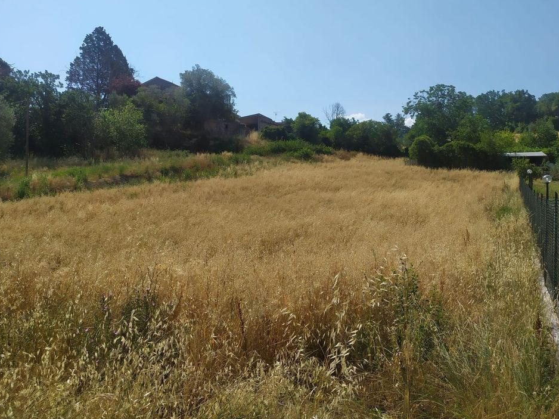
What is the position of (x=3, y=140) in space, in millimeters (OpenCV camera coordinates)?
(-15442, -3840, 21886)

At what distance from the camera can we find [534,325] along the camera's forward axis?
3264mm

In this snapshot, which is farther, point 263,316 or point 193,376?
point 263,316

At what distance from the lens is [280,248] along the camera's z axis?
25.8 ft

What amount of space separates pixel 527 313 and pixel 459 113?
217ft

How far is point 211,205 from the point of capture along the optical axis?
1417 cm

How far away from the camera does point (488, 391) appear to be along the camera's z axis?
8.03 feet

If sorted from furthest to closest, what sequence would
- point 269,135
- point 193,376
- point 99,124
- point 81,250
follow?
point 269,135 > point 99,124 > point 81,250 > point 193,376

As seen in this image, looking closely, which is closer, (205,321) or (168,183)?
(205,321)

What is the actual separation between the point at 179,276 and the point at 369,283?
2.21 meters

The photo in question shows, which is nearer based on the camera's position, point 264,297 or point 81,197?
point 264,297

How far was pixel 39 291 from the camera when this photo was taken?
3983 millimetres

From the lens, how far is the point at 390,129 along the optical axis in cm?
5075

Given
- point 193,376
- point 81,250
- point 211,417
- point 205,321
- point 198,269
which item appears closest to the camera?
point 211,417

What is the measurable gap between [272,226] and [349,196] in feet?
25.5

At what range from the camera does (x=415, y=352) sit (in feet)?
9.51

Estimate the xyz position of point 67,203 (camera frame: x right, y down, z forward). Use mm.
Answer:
(-7317, -210, 13498)

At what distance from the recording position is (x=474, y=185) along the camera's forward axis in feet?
72.0

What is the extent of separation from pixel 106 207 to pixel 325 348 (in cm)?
1135

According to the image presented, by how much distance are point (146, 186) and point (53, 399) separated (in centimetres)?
1677

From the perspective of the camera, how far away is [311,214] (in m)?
12.4

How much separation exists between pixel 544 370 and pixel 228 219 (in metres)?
9.18

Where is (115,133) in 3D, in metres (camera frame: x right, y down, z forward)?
(-12.35, -5.75, 29.31)
